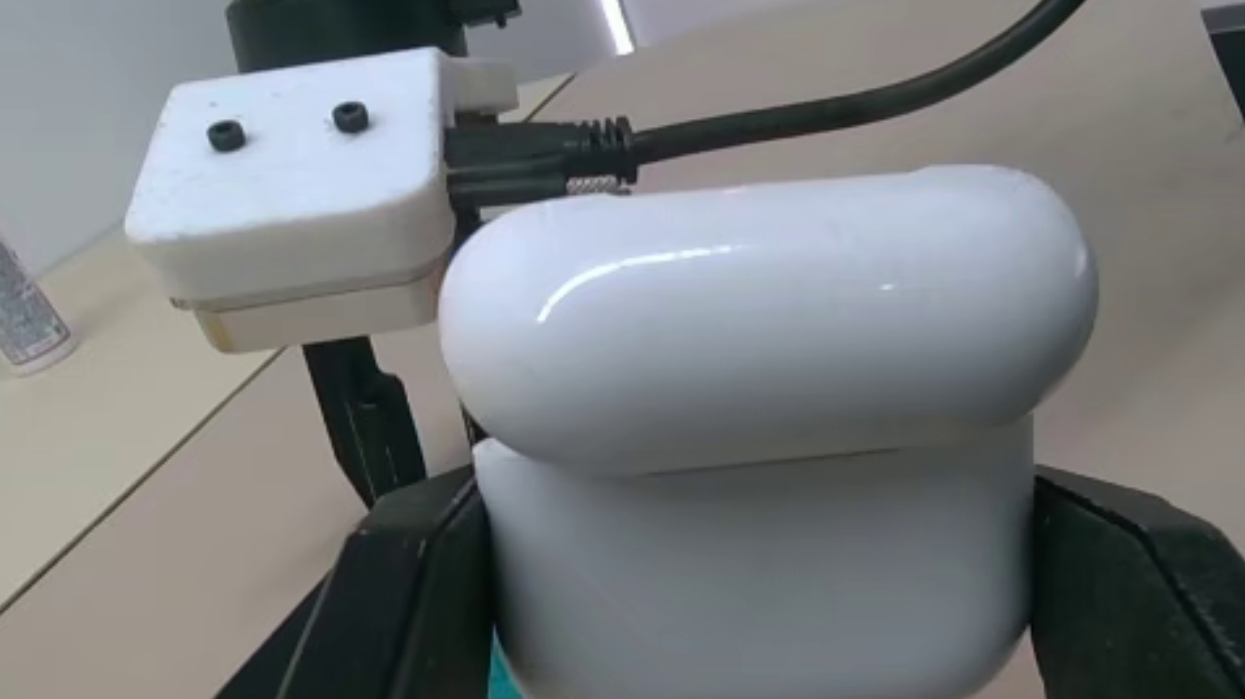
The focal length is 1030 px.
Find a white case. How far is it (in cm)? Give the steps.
Pixel: (763, 473)
Edge pixels: (479, 485), (1033, 435)
Span in pixels = √((1033 − 479)² + (485 − 435)²) = 556 px
Actual span ≈ 4.8 cm
Distance from the camera = focal length × actual span ÷ span in pixels = 1030 × 4.8 ÷ 556 = 8.9 cm
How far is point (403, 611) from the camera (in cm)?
7.1
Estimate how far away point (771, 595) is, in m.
0.09
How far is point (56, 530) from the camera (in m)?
0.38
